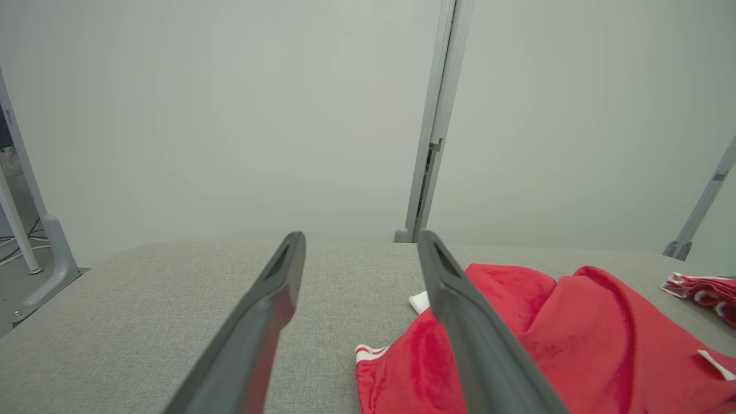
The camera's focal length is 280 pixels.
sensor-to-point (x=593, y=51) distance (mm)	655
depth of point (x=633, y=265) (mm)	485
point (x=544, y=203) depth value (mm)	818
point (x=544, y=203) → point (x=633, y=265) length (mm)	361
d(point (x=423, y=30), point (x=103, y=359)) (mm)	745
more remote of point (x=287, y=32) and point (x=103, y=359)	point (x=287, y=32)
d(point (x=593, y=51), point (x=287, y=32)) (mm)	722
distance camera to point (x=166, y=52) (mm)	573
